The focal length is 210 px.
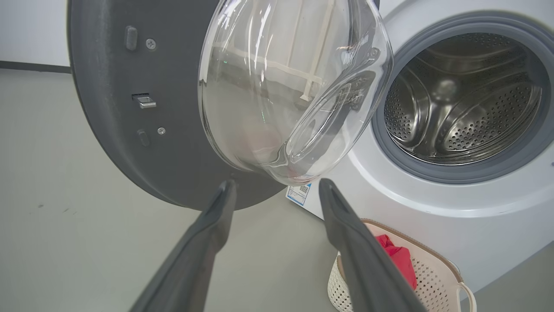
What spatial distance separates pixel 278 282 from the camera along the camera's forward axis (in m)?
0.531

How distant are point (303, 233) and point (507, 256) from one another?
1.589 ft

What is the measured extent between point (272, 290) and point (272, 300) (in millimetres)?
21

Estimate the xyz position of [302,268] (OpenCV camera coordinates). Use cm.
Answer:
(7.0, 28.3, 57.9)

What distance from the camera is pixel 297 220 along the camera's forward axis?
27.63 inches

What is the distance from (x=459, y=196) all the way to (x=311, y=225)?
406mm

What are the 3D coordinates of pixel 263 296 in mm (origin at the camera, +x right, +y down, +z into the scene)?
(-31, 311, 498)

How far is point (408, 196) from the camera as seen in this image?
550mm

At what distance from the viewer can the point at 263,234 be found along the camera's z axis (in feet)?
2.065

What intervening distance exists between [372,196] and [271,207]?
321mm

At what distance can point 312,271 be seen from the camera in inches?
22.76

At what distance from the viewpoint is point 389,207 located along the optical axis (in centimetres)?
58.6

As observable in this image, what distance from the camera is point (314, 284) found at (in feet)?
1.811

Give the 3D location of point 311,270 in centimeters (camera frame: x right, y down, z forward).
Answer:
(9.7, 29.0, 58.2)

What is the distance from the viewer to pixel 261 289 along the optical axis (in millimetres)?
508

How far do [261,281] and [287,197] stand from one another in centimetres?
31.2

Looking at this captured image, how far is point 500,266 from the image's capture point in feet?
1.468

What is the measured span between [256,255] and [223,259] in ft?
0.297
